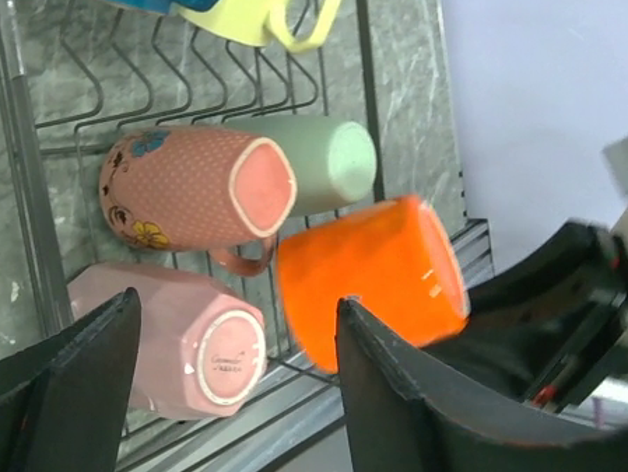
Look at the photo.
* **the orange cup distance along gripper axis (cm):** 10.0
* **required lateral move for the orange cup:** right
